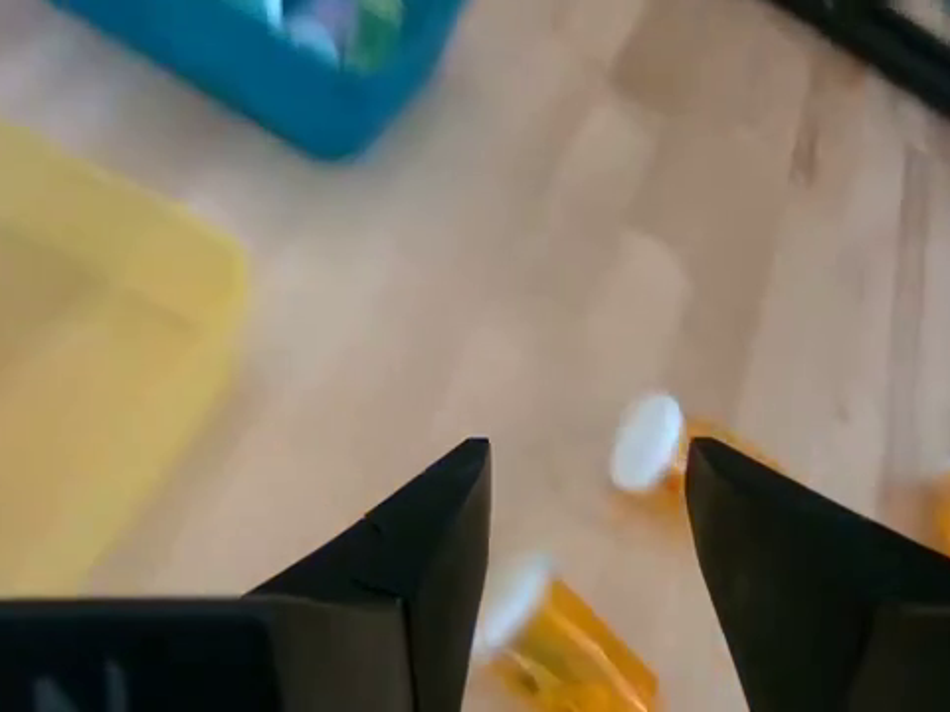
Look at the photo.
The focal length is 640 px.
**Question:** Estimate the camera's range to the orange bottle at x=572, y=643. In mm, please.
**Answer:** 253mm

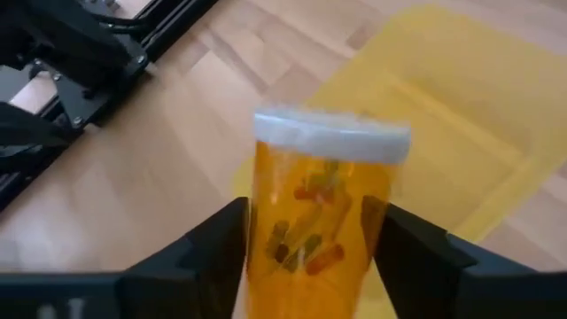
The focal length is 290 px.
**Question:** Estimate the camera's range to the translucent orange pale-capped medicine bottle at x=321, y=208. In mm, please.
**Answer:** 81mm

